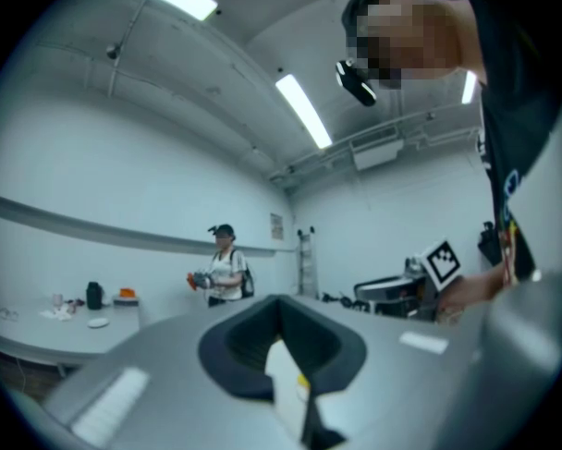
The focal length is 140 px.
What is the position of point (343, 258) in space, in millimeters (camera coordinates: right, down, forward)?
(1359, 722, 2847)

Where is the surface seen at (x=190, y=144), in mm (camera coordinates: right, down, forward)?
(-1309, -1186, 1655)

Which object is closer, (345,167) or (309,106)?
(309,106)

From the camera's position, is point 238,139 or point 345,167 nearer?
point 238,139

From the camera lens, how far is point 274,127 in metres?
2.155

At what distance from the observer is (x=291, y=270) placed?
3.191 meters

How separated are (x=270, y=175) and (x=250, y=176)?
0.520 metres

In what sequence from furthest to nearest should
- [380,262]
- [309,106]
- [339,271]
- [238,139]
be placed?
1. [339,271]
2. [380,262]
3. [238,139]
4. [309,106]

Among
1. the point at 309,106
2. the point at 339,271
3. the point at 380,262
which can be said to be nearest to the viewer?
the point at 309,106

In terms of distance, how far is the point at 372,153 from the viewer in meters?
2.240

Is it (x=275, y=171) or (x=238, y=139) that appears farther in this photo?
(x=275, y=171)

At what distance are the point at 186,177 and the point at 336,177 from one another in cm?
310.3

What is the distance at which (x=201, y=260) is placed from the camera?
1596mm

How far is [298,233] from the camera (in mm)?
3398

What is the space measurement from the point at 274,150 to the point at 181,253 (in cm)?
247.0

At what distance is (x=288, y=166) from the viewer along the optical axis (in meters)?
2.577

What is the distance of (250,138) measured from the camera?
83.47 inches

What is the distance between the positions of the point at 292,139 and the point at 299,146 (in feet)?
0.827

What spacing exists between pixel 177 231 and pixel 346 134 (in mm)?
3402

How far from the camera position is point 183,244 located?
1458 millimetres

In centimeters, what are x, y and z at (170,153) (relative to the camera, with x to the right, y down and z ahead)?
(-141.2, -92.5, 138.9)

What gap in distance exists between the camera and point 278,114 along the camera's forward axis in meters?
1.901

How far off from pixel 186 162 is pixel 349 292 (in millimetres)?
3734
